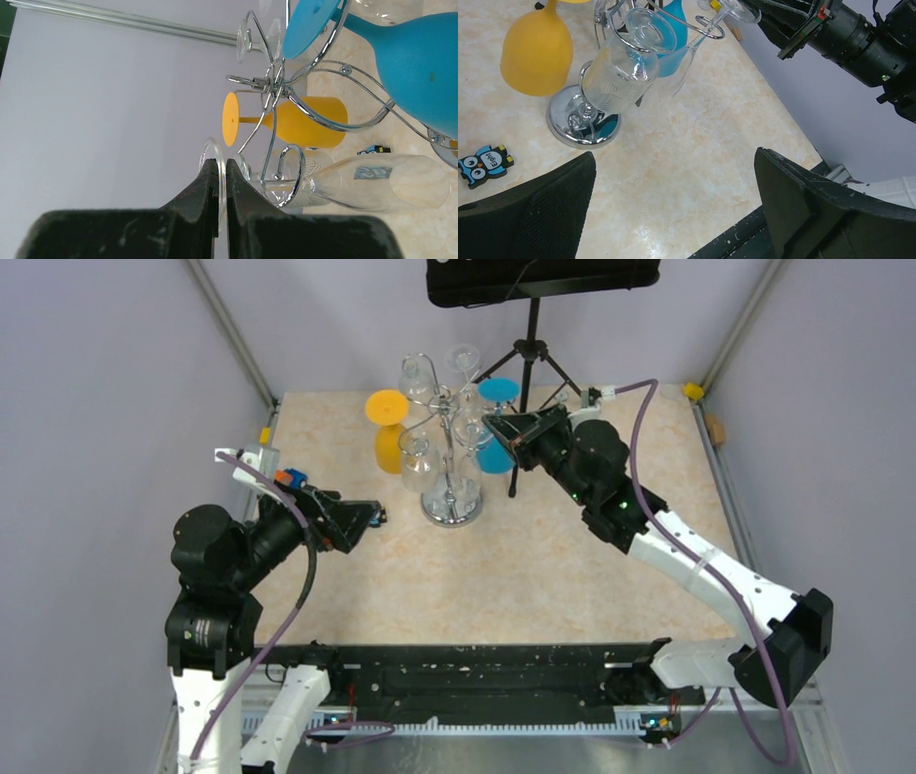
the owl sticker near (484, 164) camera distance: 42 cm
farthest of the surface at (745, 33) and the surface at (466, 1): the surface at (745, 33)
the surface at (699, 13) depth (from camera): 95 cm
